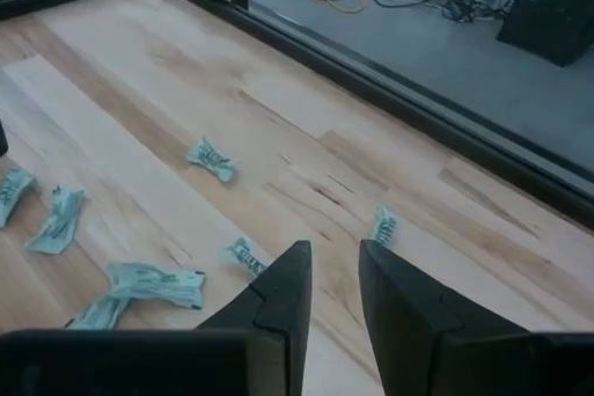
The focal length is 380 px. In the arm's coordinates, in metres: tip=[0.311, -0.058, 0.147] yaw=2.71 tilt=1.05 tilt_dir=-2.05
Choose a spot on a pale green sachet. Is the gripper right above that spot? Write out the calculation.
Pale green sachet: at (19, 180)
Going straight down, the gripper lands at: (292, 388)
Gap right in the picture ≈ -0.232 m
Gap up in the picture ≈ 0.148 m
Picture right, in the arm's axes = (cos(yaw), sin(yaw)) = (cos(2.71), sin(2.71)) = (-0.908, 0.418)
Picture up, in the arm's axes = (-sin(yaw), cos(yaw)) = (-0.418, -0.908)
Move = gap right × picture right + gap up × picture up = -0.232 × (-0.908, 0.418) + 0.148 × (-0.418, -0.908) = (0.149, -0.231) m
New position = tip + move = (0.311, -0.058) + (0.149, -0.231) = (0.460, -0.289) m
Length of the move = √(0.149² + (-0.231)²) = 0.275 m
Lined up (within 0.02 m)? 0.275 ≥ 0.02, so no
